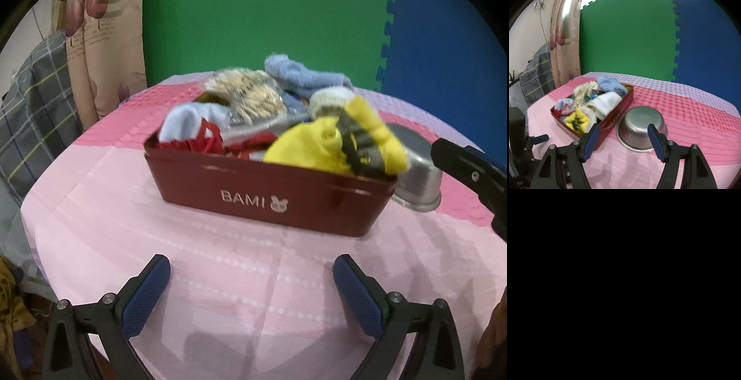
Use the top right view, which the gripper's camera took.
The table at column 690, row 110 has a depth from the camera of 0.256 metres.
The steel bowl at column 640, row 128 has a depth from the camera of 0.164 metres.
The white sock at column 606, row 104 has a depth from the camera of 0.199 metres.
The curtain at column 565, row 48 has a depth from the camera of 0.493 metres.
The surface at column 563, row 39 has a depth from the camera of 0.434 metres.
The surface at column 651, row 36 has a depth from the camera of 0.393 metres.
